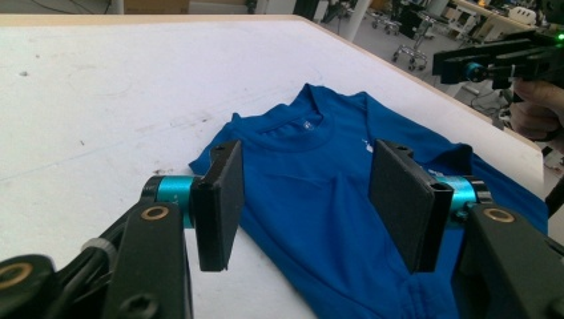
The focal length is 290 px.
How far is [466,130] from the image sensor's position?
431mm

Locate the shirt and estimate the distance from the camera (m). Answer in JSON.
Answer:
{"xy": [319, 173], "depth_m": 0.249}

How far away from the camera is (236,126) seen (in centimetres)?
24.4

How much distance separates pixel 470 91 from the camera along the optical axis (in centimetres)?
273.3

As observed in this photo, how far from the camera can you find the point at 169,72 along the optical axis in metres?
0.306

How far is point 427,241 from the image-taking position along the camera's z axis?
0.258 feet

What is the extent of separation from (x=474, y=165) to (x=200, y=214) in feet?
1.183

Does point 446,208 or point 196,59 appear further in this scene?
point 196,59

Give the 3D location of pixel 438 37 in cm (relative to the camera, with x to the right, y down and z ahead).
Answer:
(196.5, -153.5, 361.0)

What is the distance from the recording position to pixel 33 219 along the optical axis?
0.153 m

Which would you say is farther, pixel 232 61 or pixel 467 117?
pixel 467 117

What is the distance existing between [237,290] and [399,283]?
10.7 cm

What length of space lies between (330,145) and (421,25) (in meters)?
3.779

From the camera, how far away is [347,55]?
0.536 metres

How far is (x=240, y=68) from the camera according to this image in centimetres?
36.3

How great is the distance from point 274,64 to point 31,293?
0.390 metres

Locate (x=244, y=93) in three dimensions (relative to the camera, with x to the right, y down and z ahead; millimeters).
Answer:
(-42, -73, 319)

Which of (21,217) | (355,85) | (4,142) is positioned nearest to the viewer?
(21,217)
